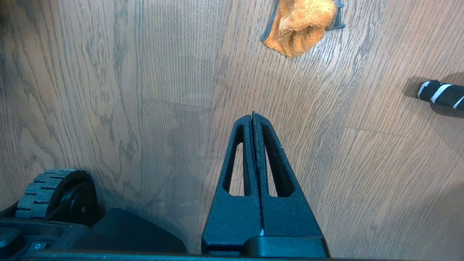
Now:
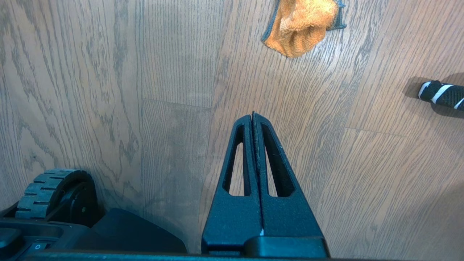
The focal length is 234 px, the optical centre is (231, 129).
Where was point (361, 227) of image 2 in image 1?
[361, 227]
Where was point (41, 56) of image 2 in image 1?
[41, 56]
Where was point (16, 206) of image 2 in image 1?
[16, 205]
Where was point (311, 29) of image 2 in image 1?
[310, 29]
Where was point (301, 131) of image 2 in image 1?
[301, 131]
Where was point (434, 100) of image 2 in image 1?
[433, 100]
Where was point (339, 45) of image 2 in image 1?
[338, 44]
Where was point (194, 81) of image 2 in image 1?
[194, 81]
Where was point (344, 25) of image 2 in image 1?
[343, 25]
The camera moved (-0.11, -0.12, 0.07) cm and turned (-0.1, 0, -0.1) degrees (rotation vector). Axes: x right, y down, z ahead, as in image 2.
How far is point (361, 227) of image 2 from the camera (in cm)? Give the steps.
In image 1: (361, 227)
Lens distortion: small
With the camera's turn undone = (361, 227) rotated by (0.1, 0, 0.1) degrees = (361, 227)
Parallax in x = 361 - 361 = 0 px, too small to triangulate
Depth by eye ≈ 50.9 cm
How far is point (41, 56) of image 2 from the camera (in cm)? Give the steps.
In image 1: (41, 56)
Lens distortion: small
With the camera's turn undone = (41, 56) rotated by (0.1, 0, 0.1) degrees = (41, 55)
Parallax in y = 55 - 56 = -1 px, too small to triangulate
Depth by eye ≈ 40.8 cm
